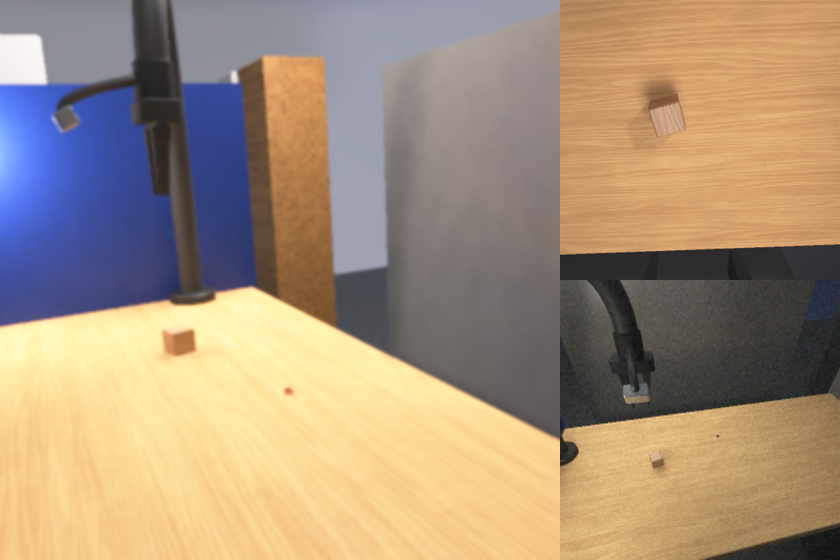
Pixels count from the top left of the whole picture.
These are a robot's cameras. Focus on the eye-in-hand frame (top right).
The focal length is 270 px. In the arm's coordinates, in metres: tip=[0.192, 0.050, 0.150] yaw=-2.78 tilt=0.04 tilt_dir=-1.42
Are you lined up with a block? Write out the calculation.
Block: at (666, 115)
Going straight down, the gripper lands at: (676, 119)
Gap right in the picture ≈ -0.010 m
Gap up in the picture ≈ 0.004 m
Picture right, in the arm's axes = (cos(yaw), sin(yaw)) = (cos(-2.78), sin(-2.78)) = (-0.935, -0.354)
Picture up, in the arm's axes = (-sin(yaw), cos(yaw)) = (0.354, -0.935)
Move = gap right × picture right + gap up × picture up = -0.010 × (-0.935, -0.354) + 0.004 × (0.354, -0.935) = (0.011, 0.000) m
Target = tip + move = (0.192, 0.050) + (0.011, 0.000) = (0.203, 0.050) m
Distance to move = √(0.011² + 0.000²) = 0.011 m
Lined up (within 0.02 m)? 0.011 < 0.02, so yes
